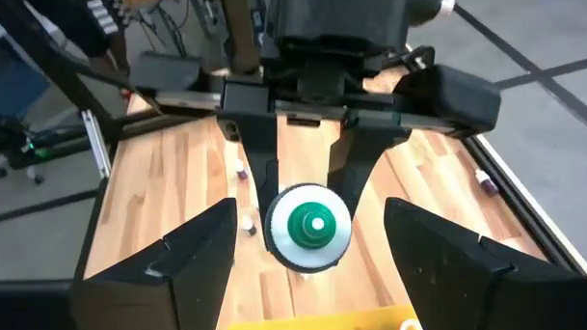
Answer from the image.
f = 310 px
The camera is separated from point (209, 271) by 7.8 cm.
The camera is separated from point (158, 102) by 15.9 cm.
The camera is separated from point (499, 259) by 6.7 cm.
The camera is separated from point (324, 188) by 10.3 cm.
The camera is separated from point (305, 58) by 14.9 cm.
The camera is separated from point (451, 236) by 7.8 cm.
